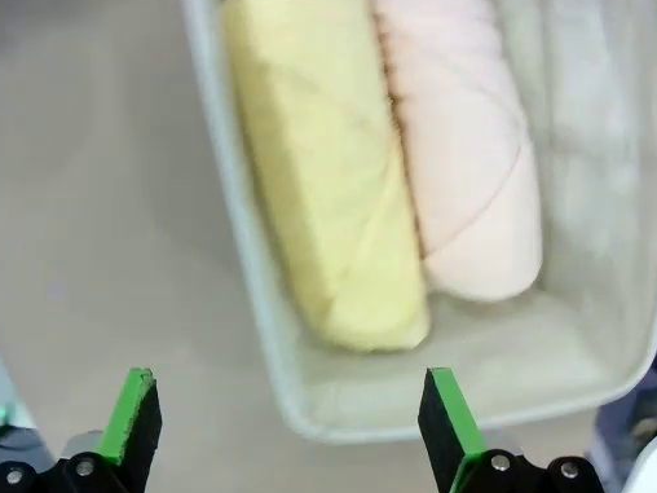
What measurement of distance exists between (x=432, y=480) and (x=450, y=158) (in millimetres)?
338

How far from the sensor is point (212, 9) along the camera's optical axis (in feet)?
0.566

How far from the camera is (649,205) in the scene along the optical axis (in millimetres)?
229

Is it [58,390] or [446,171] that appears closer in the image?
[446,171]

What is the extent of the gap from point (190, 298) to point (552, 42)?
0.319m

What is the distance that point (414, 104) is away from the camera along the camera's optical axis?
0.236m

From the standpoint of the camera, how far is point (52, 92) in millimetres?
289

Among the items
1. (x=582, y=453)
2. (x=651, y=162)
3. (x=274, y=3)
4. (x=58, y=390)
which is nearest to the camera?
(x=274, y=3)

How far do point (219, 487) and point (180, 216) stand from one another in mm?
289

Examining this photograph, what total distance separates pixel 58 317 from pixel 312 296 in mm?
242

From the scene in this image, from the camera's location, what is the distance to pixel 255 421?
0.396 metres

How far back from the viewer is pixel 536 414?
0.240m

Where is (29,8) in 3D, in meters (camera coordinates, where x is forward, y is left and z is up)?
(0.263, 0.214, 0.179)

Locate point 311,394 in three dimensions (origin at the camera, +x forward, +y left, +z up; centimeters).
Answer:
(25.6, 0.9, -8.3)

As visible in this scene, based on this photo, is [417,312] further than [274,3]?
Yes

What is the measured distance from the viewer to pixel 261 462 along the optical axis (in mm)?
416

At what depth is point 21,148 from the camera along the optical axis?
303mm

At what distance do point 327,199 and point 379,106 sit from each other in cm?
5.5

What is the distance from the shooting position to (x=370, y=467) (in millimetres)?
416

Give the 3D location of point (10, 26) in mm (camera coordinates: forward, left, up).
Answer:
(267, 233, 169)

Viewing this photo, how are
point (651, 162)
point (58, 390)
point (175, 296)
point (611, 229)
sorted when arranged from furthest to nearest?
point (58, 390) → point (175, 296) → point (611, 229) → point (651, 162)

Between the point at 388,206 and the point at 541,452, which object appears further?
the point at 541,452

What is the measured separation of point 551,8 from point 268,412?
1.256ft
